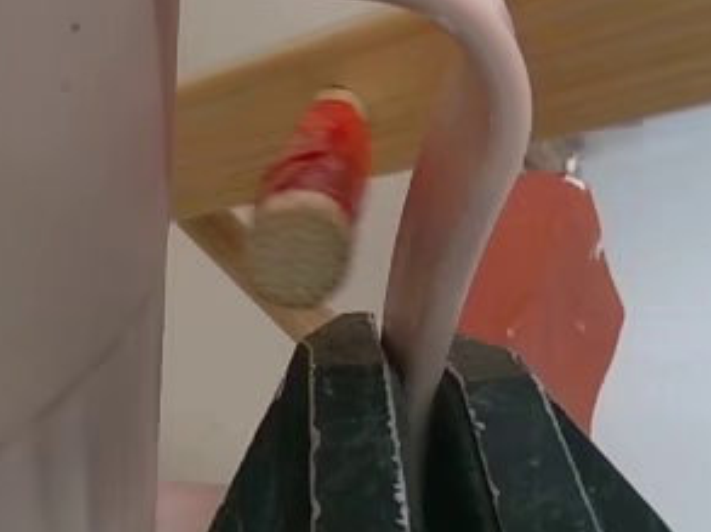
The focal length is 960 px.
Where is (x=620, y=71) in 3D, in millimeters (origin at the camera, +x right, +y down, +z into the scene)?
(32, -24, 117)

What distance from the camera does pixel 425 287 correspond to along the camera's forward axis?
0.256 ft

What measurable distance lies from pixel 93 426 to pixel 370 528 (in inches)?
1.42

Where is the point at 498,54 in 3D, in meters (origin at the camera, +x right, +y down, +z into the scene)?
(0.010, -0.015, 0.067)

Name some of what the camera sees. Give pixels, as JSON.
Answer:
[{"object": "red-tipped peg", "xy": [304, 207]}]

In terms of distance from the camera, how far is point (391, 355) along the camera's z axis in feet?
0.27

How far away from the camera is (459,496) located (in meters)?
0.07

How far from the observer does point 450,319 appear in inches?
3.10

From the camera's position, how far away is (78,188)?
0.07 metres

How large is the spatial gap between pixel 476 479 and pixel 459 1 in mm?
33

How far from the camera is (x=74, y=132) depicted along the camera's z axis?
0.07 metres

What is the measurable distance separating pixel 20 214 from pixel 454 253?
0.03 meters

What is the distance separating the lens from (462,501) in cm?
6.9

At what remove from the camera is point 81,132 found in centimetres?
7.2
